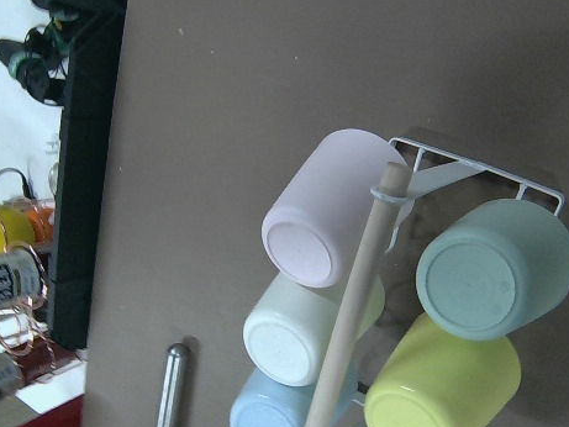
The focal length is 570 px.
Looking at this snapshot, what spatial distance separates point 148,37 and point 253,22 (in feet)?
0.415

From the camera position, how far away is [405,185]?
0.925ft

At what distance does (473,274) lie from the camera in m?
0.279

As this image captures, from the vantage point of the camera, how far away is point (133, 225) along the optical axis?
624 mm

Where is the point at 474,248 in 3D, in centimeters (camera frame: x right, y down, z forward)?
(9.3, 1.7, 27.8)

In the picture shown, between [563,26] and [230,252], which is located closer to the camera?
[563,26]

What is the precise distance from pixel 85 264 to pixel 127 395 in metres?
0.161

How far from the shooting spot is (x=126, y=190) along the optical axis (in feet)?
2.047

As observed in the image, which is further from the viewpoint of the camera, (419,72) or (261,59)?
(261,59)

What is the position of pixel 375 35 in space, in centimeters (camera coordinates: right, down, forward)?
(7.2, -13.9, 45.8)

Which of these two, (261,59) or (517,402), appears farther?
(261,59)

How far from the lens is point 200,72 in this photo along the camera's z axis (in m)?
0.554

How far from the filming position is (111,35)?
602mm

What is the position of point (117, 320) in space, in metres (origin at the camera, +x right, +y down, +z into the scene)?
(-0.191, 0.123, 0.655)

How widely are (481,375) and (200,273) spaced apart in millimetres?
326

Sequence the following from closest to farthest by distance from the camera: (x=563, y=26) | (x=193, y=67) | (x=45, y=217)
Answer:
(x=563, y=26) → (x=193, y=67) → (x=45, y=217)

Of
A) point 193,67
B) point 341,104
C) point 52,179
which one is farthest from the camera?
point 52,179

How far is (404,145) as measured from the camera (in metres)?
0.453

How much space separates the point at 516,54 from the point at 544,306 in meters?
0.194

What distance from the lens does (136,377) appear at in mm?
651

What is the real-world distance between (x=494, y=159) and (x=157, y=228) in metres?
0.347

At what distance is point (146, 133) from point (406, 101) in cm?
28.0

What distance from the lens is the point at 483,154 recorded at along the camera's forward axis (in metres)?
0.424
